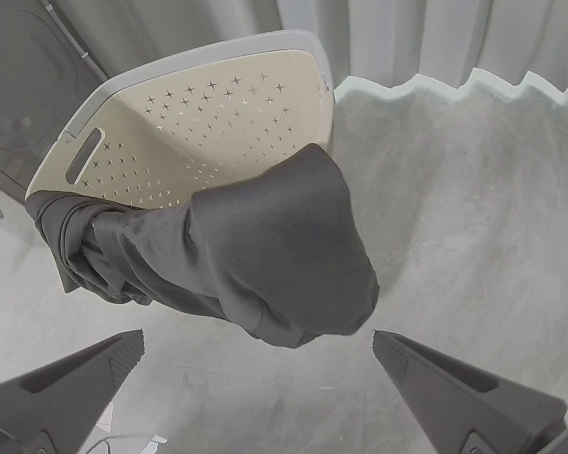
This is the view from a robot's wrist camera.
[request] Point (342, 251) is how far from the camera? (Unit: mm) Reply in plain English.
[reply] Depth: 183 mm.
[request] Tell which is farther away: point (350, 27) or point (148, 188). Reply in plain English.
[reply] Point (350, 27) sits farther back.
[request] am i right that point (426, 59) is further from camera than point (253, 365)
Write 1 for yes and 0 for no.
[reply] 1
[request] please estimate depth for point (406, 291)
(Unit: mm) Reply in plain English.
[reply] It's roughly 431 mm from the lens.
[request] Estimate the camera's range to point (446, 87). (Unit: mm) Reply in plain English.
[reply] 621 mm.
